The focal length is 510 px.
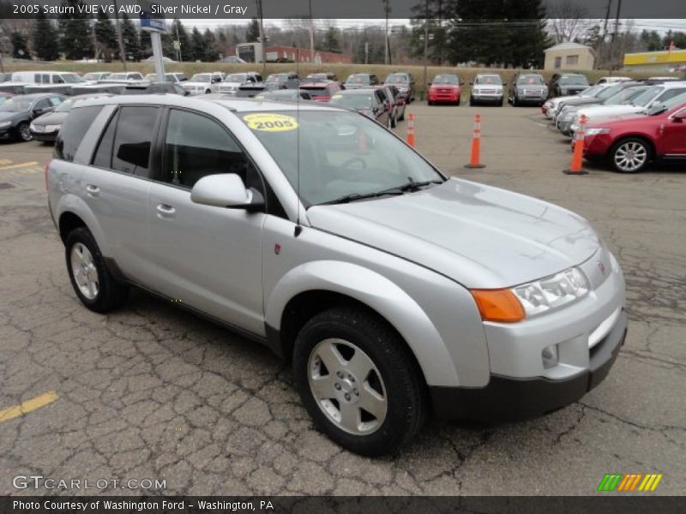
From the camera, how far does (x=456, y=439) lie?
2701 mm

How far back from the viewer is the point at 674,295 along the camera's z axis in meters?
4.45

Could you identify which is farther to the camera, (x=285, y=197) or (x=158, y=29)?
(x=158, y=29)

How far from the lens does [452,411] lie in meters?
2.26

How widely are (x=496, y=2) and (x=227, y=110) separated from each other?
62630mm

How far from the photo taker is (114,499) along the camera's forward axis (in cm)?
235

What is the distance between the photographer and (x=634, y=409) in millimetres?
2920

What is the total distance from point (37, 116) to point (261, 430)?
19.1 meters

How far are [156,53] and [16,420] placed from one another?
23914 millimetres

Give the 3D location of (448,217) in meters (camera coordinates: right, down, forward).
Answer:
(0.56, -0.21, 2.71)

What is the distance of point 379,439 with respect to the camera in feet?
8.00

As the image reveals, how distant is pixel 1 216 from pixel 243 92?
9.36 meters

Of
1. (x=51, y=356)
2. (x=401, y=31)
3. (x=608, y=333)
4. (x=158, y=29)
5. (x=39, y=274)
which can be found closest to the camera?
(x=608, y=333)

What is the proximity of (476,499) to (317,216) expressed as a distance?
5.05ft

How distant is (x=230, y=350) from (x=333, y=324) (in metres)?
1.46

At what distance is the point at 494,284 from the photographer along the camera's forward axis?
6.93ft

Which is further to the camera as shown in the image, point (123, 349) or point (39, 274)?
point (39, 274)

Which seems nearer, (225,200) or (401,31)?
(225,200)

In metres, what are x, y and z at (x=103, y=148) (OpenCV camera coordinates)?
(-1.87, -0.85, 3.97)

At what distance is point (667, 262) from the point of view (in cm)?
527

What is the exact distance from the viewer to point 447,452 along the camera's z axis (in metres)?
2.61

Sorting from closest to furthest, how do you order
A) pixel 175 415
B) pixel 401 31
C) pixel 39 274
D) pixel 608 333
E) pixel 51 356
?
pixel 608 333 < pixel 175 415 < pixel 51 356 < pixel 39 274 < pixel 401 31

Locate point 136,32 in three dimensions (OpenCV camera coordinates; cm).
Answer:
(-2314, -2526, 5719)
